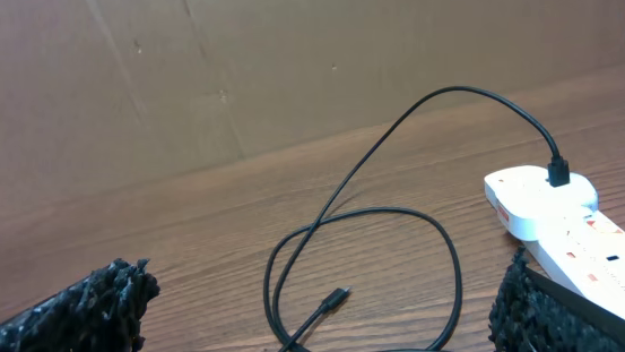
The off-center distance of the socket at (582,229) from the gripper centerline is 202 mm right.
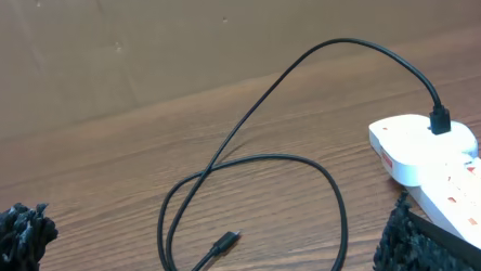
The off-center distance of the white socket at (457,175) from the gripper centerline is 197 mm right.
